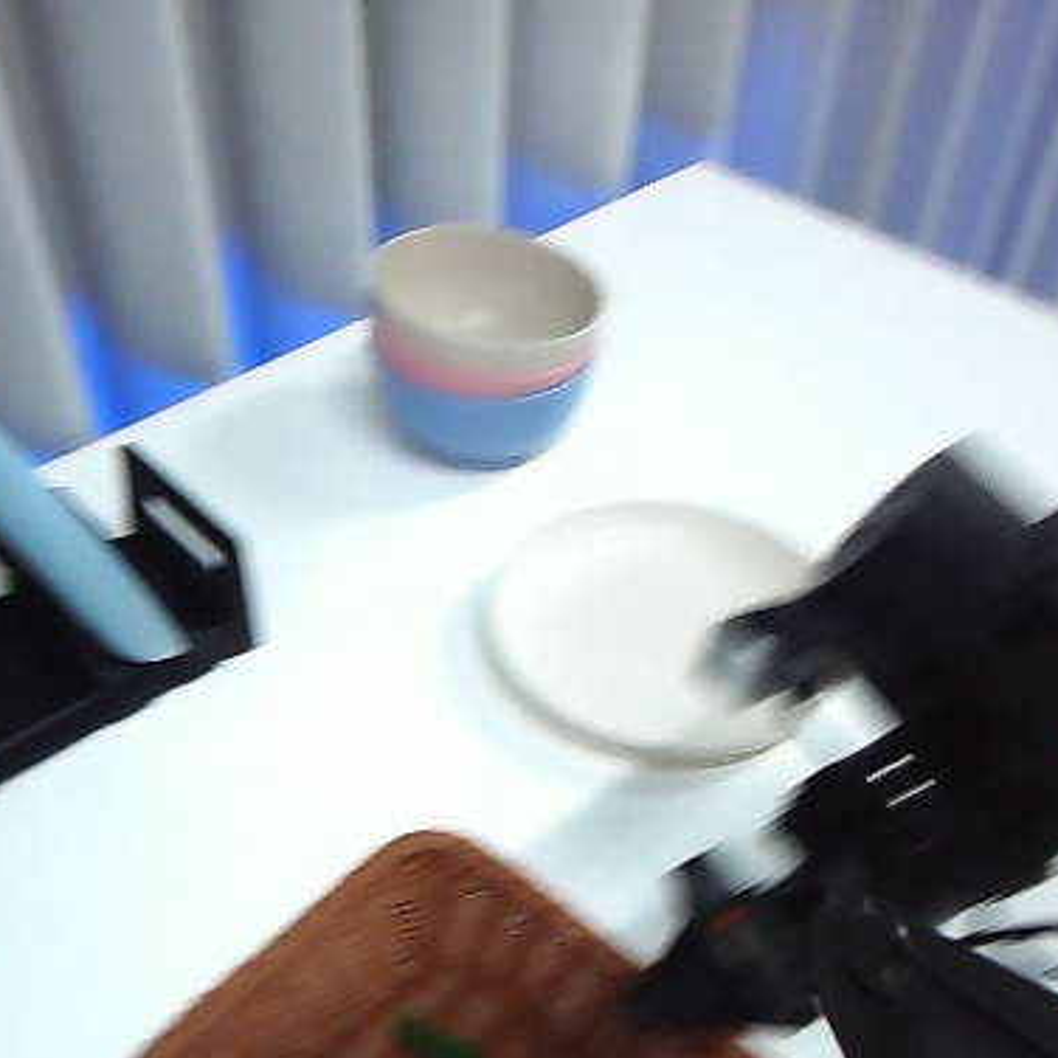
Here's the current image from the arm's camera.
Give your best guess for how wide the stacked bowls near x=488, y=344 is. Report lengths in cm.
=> Approximately 14.0 centimetres.
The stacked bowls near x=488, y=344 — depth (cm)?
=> That's 75.8 centimetres.
